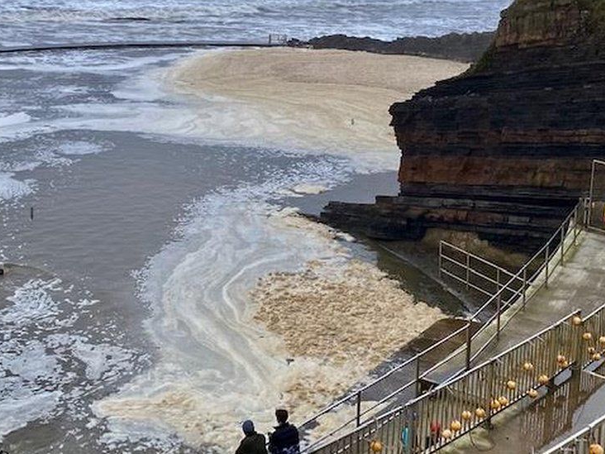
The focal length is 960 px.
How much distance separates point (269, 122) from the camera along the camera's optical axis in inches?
1782

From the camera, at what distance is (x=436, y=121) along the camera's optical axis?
27.8 meters

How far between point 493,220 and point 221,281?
804 centimetres

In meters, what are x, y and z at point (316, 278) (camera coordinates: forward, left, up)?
(24.54, -0.37, -1.30)

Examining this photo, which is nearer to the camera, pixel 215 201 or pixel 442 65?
pixel 215 201

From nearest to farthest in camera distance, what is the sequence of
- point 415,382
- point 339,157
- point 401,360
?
point 415,382
point 401,360
point 339,157

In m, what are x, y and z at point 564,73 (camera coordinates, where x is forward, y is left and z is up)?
(25.42, -6.89, 4.03)

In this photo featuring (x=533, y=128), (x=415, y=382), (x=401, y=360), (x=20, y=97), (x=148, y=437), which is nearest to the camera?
(x=415, y=382)

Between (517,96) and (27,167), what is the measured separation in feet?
62.4

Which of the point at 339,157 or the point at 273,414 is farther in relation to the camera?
the point at 339,157

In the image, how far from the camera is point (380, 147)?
136 feet

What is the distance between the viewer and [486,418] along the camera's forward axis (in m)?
11.4

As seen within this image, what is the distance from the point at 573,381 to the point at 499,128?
15.0 meters

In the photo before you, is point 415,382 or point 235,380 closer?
point 415,382

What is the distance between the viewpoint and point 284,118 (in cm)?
4621

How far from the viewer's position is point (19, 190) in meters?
32.8

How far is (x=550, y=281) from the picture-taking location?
17.0 m

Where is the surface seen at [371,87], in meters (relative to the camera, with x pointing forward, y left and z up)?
(54.50, -3.89, 7.88)

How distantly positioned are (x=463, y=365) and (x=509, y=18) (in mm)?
14910

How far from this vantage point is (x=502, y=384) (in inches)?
463

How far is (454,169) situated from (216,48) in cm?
5089

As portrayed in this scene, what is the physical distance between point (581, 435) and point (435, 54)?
6341cm

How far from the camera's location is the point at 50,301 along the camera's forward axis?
22552 mm
